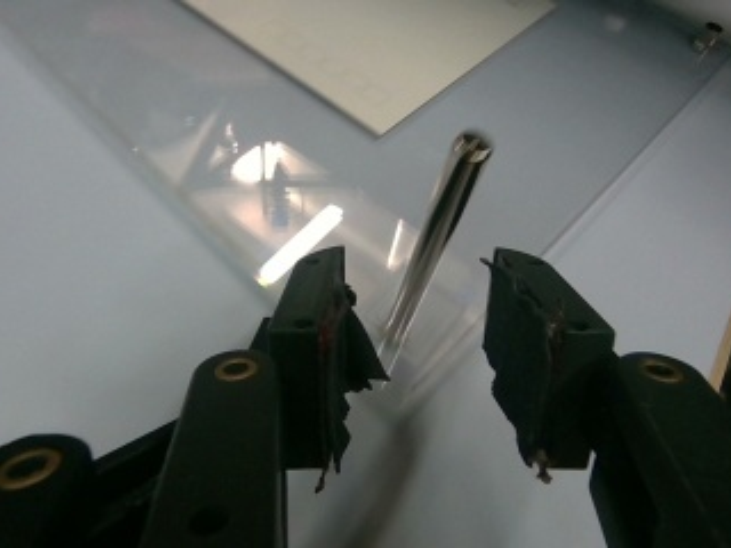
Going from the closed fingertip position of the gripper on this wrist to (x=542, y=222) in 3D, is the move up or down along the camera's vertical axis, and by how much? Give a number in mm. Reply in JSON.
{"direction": "up", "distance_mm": 25}

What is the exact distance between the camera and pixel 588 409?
0.245 ft

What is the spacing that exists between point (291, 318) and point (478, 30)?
0.196 meters

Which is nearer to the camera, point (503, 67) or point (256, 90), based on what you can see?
point (256, 90)

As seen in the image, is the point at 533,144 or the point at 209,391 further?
the point at 533,144

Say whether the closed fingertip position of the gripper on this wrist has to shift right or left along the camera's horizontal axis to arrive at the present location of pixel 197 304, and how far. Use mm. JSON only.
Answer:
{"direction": "left", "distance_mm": 56}

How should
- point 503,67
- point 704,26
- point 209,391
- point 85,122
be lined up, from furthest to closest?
point 704,26
point 503,67
point 85,122
point 209,391

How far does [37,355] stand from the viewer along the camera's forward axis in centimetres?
12.1

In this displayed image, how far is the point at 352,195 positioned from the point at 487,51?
10.6 centimetres

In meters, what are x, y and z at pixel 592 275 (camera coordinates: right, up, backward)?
(0.073, 0.000, -0.158)

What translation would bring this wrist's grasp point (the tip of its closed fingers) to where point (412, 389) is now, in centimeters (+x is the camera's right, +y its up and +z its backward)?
(0.1, -2.2, -1.5)

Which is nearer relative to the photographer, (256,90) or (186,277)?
(186,277)

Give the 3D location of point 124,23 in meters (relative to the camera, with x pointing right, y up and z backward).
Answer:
(-0.093, 0.097, -0.192)

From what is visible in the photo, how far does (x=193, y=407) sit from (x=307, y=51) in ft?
0.558

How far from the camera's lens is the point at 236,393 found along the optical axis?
66mm

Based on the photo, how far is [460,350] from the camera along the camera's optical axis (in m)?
0.137

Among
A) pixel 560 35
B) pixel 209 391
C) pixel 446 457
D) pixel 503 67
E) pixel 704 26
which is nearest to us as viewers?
pixel 209 391

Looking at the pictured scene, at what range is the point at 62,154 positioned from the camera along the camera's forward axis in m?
0.154

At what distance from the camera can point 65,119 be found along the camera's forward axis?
0.162m

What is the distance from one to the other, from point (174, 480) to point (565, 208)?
0.156m

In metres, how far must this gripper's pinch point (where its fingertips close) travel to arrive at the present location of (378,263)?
0.037

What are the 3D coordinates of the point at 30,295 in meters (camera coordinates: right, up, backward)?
(-0.086, -0.006, -0.128)

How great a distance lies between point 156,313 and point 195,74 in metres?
0.098

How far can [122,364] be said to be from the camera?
122 millimetres

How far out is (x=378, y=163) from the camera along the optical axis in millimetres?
170

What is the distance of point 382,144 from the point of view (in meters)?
0.175

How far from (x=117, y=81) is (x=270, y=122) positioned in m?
0.056
